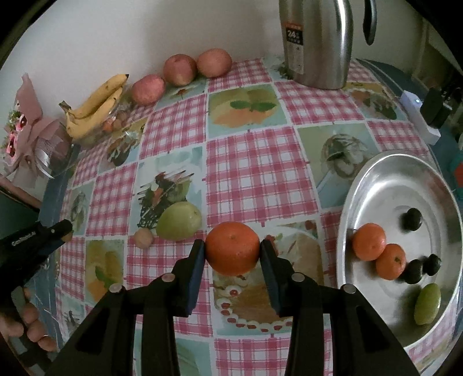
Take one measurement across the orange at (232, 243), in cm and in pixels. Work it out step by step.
Physical size ≈ 3.8 cm
Endpoints: (232, 221), (232, 276)
Size in pixels = 276 − 221 = 55 px
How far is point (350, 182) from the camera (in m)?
0.168
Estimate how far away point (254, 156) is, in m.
0.209
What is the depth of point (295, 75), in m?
0.238
